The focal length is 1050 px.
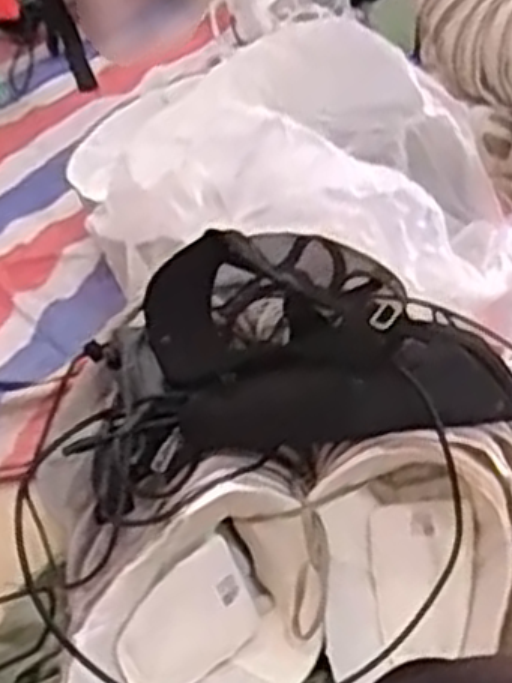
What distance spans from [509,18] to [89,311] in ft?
2.221

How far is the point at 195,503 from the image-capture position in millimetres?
831

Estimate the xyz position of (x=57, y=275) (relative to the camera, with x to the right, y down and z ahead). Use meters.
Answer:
(-0.259, -0.084, 1.427)

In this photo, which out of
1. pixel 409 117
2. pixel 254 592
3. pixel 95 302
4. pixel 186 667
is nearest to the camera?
pixel 186 667

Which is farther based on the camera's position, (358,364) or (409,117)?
(409,117)

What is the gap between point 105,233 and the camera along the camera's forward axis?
1259 millimetres

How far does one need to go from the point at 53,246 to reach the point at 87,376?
1.562 feet

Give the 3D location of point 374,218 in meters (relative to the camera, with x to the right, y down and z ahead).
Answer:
(0.114, -0.116, 1.023)

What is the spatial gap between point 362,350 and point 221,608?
0.812ft

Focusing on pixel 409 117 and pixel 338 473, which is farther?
pixel 409 117

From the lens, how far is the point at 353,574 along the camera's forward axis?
0.920m

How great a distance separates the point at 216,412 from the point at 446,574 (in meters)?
0.235

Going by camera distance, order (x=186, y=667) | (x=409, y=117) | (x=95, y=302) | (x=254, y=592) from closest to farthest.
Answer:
(x=186, y=667), (x=254, y=592), (x=409, y=117), (x=95, y=302)

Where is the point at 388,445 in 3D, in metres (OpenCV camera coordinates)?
(0.108, 0.085, 0.855)

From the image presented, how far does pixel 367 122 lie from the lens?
3.973 feet

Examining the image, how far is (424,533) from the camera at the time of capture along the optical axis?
0.899 metres

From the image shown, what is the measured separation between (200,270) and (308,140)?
161mm

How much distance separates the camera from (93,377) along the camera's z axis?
3.439 ft

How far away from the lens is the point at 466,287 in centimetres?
106.8

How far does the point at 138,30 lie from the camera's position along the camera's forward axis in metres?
2.347

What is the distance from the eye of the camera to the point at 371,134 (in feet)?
4.015

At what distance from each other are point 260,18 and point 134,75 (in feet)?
0.844

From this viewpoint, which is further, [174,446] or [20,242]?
[20,242]
